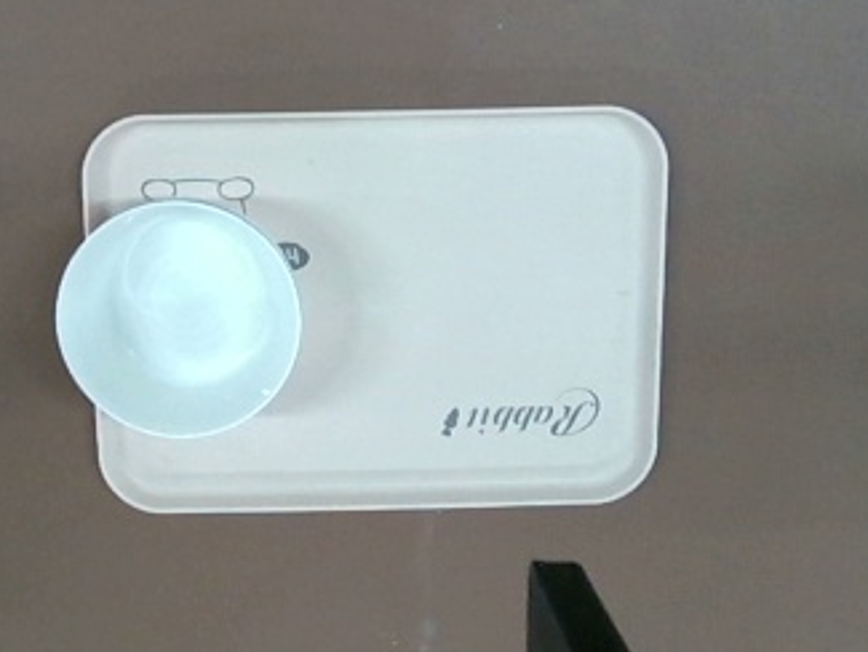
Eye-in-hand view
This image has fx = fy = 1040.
Question: For someone facing the lens head-on, which arm, right or left, could reach the cup at pixel [180, 321] without crossing their body?
Answer: right

Question: For the cup at pixel [180, 321] to come late in a sideways sweep across the picture, which side should the sweep start on, left or right?
Answer: right

